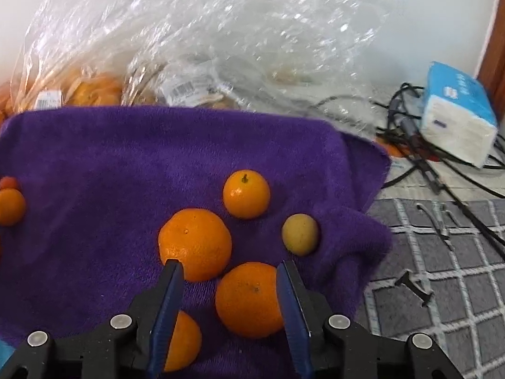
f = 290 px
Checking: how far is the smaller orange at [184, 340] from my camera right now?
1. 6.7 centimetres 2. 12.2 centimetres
2
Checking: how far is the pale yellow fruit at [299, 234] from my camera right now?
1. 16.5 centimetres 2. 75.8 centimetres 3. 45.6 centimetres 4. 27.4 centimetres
1
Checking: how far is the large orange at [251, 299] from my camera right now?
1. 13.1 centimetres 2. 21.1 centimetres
1
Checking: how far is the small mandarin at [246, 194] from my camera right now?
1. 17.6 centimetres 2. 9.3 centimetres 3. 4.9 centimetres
1
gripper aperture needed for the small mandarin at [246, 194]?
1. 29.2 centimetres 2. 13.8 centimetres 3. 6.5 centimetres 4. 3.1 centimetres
4
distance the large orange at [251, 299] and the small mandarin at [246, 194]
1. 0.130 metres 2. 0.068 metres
2
